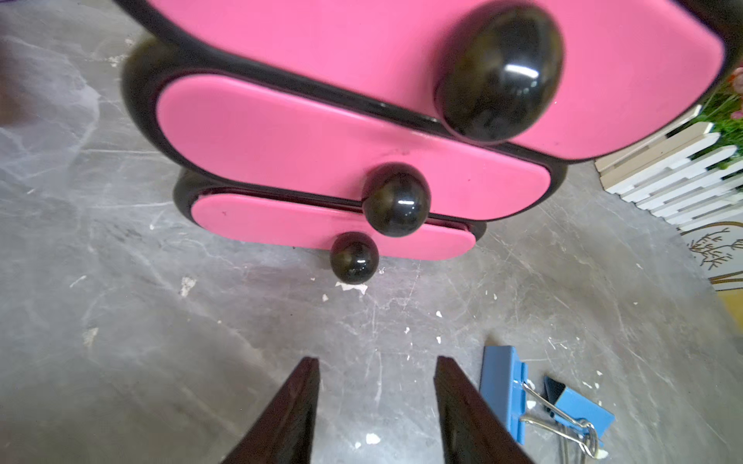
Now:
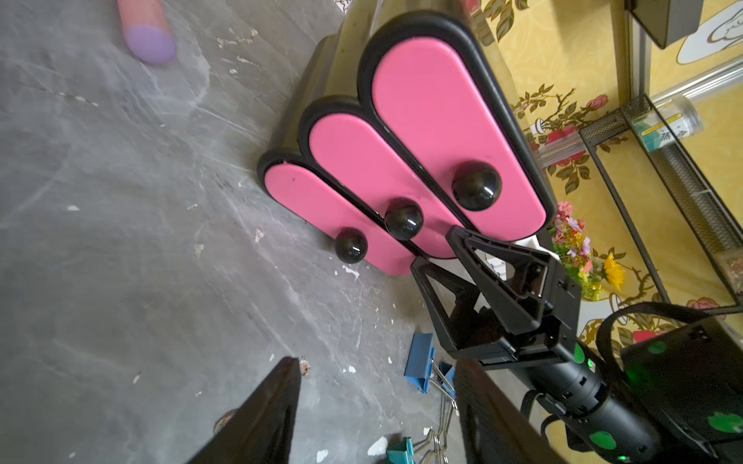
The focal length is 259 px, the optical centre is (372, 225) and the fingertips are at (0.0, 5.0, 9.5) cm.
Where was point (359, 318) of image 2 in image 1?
[376, 352]
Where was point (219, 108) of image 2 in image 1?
[116, 140]
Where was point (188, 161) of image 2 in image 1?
[69, 224]
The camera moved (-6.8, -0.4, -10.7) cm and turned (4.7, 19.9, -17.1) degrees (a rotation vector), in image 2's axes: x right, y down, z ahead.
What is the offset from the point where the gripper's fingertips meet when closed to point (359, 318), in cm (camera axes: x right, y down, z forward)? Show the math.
Same point in image 1: (376, 352)
Lens distortion: small
Without the rotation = (376, 352) rotated by (-4.7, -19.9, 17.1) degrees = (234, 372)
Disparity in x = 234 - 359 = -125 px
Pixels from centre = 234 - 372 = -138 px
Depth = (focal length × move right - pixels from centre × move ahead) / disparity = (259 × (-6.8) - (-138) × (-10.7)) / (-125) = (-1761.2 - 1476.6) / (-125) = -3237.8 / (-125) = 25.9 cm
Right of the camera ≈ -1.3 cm
Down from the camera ≈ 8.7 cm
Offset = (right, down, depth) - fingertips = (-1.3, 8.7, 25.9) - (0.0, 5.0, 9.5) = (-1.3, 3.7, 16.4) cm
If I closed now, would that point be between the fingertips? no
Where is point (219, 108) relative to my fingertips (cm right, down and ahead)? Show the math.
Same point in image 1: (116, 140)
Lens distortion: small
Without the rotation = (116, 140) rotated by (-4.7, -19.9, 17.1) degrees = (-76, -3)
Disparity in x = -76 - 219 = -295 px
Pixels from centre = -76 - 372 = -448 px
Depth = (focal length × move right - pixels from centre × move ahead) / disparity = (259 × (-6.8) - (-448) × (-10.7)) / (-295) = (-1761.2 - 4793.6) / (-295) = -6554.8 / (-295) = 22.2 cm
Right of the camera ≈ -13.1 cm
Down from the camera ≈ -9.4 cm
Offset = (right, down, depth) - fingertips = (-13.1, -9.4, 22.2) - (0.0, 5.0, 9.5) = (-13.1, -14.4, 12.7) cm
If I closed now, would that point be between the fingertips? no
